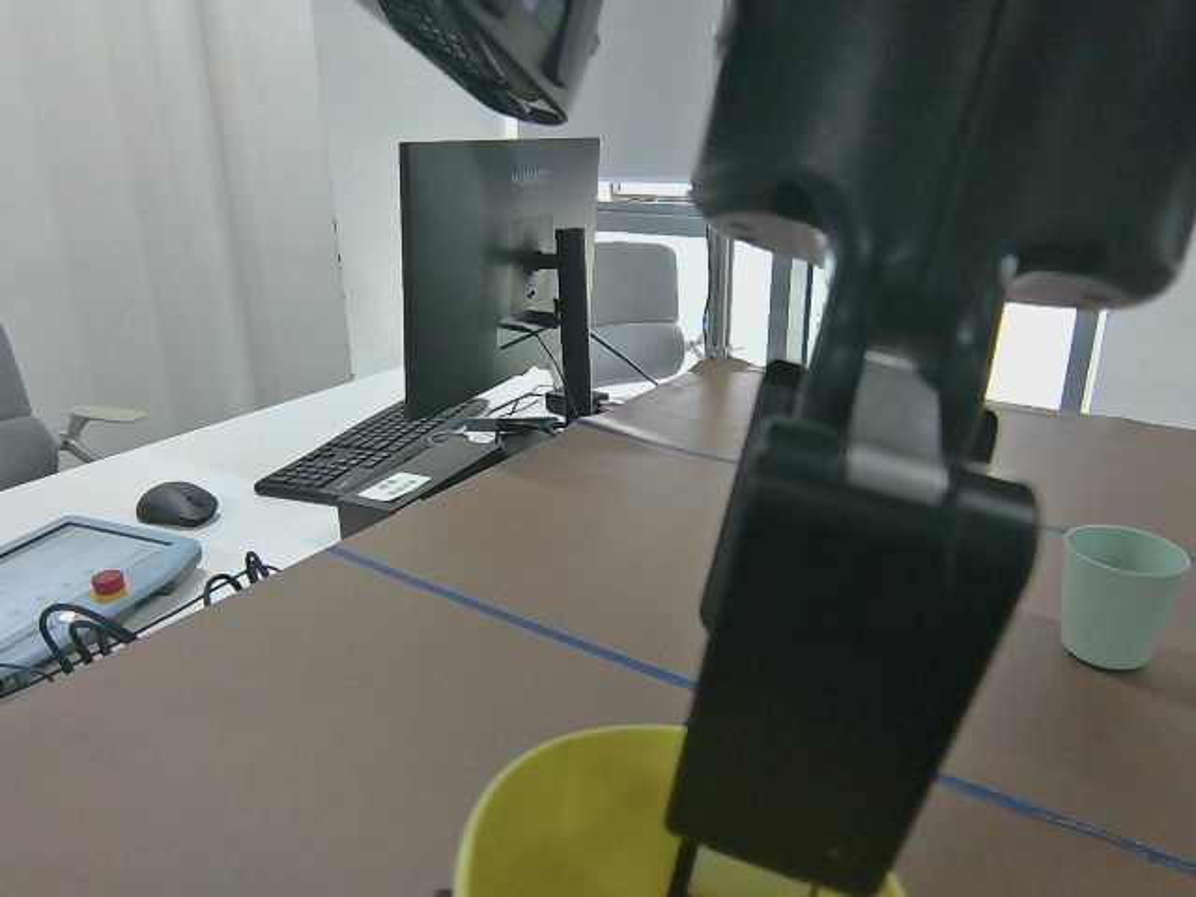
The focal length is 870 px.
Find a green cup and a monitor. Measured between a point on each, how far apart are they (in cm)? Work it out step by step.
Green cup: pixel (1124, 574), depth: about 58.5 cm
Monitor: pixel (483, 204), depth: about 106.6 cm
Offset across the image: about 63.0 cm
Depth offset = 106.6 - 58.5 = 48.1 cm
Distance = sqrt(offset across the image^2 + depth offset^2) = sqrt(63.0^2 + 48.1^2) = 79.3 cm
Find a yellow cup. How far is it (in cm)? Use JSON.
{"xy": [570, 821], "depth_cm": 17.3}
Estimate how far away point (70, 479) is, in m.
1.226
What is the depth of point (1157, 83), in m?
0.113
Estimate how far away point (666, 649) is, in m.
0.645
